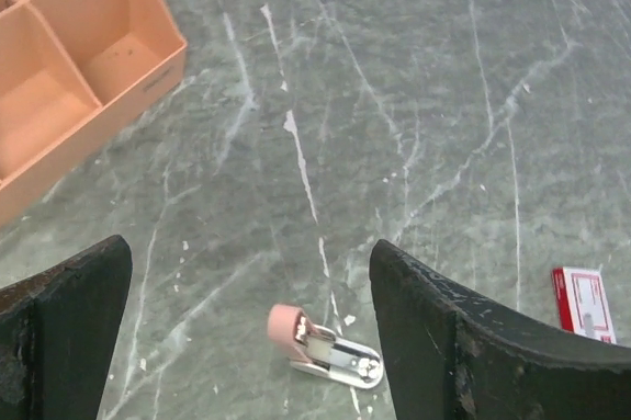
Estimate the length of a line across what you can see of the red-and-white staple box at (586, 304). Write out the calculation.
Actual span: about 4.2 cm
Endpoints: (558, 310), (607, 301)
Span in pixels = sqrt((607 - 558)^2 + (310 - 301)^2) = 50 px
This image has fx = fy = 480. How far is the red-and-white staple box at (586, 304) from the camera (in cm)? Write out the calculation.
Depth = focal length * actual span / span in pixels = 480 * 4.2 / 50 = 40.3 cm
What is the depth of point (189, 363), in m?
0.305
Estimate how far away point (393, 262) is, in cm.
12.3
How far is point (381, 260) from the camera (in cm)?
13.5
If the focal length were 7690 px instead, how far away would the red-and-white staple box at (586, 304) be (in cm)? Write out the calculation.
Depth = focal length * actual span / span in pixels = 7690 * 4.2 / 50 = 646.0 cm
